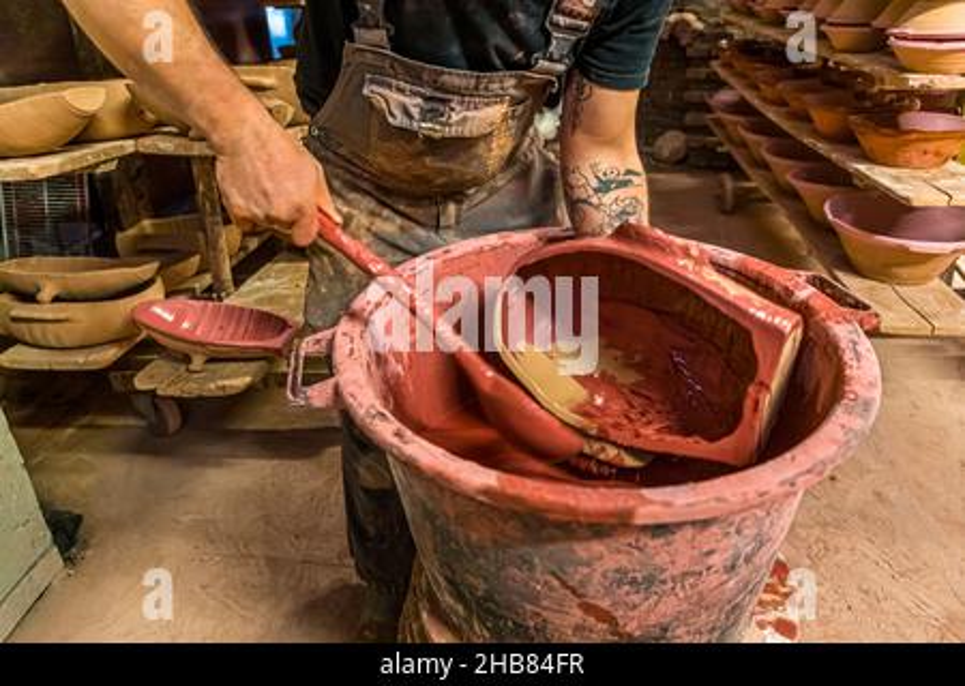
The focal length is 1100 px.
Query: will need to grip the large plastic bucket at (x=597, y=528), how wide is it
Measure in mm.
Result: ~480 millimeters.
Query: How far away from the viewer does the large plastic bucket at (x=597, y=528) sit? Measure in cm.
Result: ~109.0 centimeters.
